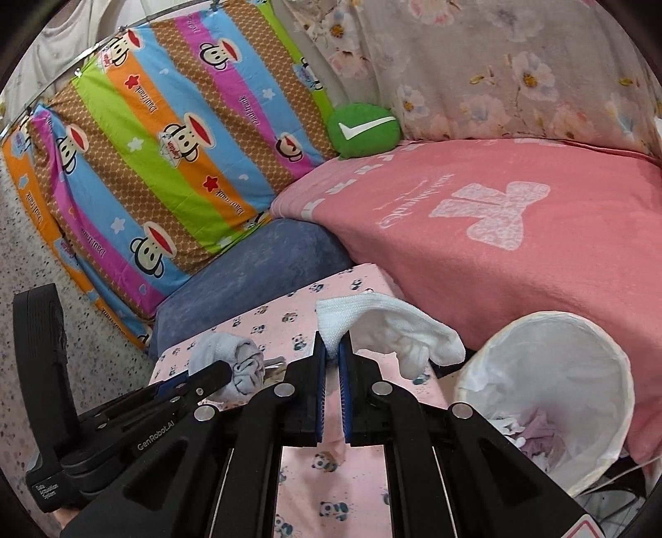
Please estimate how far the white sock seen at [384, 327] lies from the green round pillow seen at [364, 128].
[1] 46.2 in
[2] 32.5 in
[1] 46.2 in
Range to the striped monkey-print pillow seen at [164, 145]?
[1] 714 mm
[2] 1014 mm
[1] 714 mm
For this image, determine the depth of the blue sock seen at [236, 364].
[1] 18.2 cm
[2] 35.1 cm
[1] 18.2 cm
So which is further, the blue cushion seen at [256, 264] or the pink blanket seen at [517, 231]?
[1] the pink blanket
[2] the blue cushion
[2] the blue cushion
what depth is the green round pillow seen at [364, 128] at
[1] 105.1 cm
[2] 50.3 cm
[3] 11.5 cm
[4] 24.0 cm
[1] 105.1 cm
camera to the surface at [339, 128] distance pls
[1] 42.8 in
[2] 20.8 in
[1] 42.8 in
